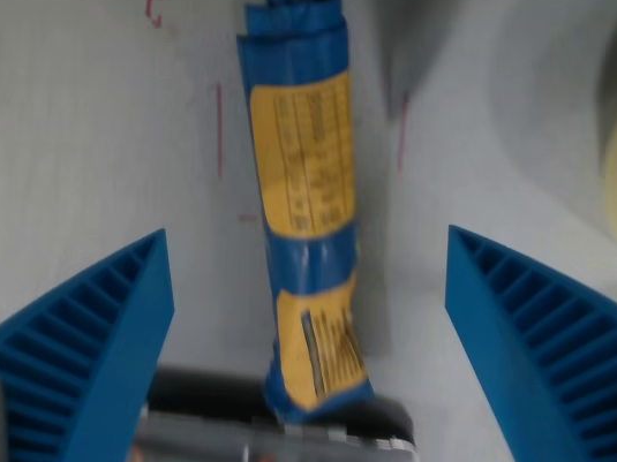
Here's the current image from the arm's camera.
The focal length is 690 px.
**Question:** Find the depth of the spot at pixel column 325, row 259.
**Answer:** 231 mm

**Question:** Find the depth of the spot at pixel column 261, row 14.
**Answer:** 209 mm

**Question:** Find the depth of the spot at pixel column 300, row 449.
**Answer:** 281 mm

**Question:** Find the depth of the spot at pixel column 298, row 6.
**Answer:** 203 mm

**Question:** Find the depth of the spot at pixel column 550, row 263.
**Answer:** 268 mm

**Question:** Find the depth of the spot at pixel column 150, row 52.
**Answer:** 237 mm

